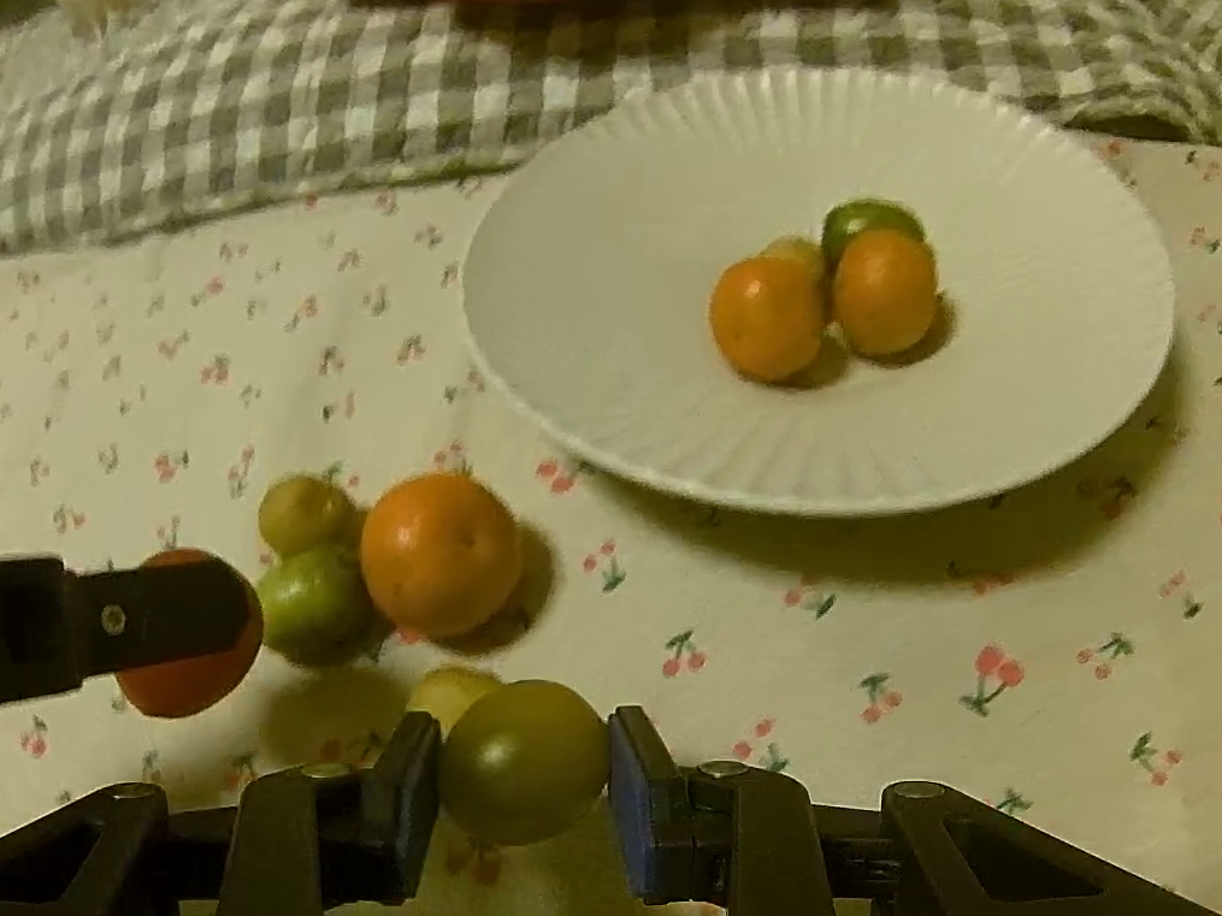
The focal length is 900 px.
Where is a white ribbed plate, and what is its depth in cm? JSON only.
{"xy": [597, 256], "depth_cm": 28.2}
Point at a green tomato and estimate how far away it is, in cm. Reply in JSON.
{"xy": [524, 762], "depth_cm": 13.1}
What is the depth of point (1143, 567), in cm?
19.0
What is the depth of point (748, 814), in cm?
8.8
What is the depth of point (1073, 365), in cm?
20.3
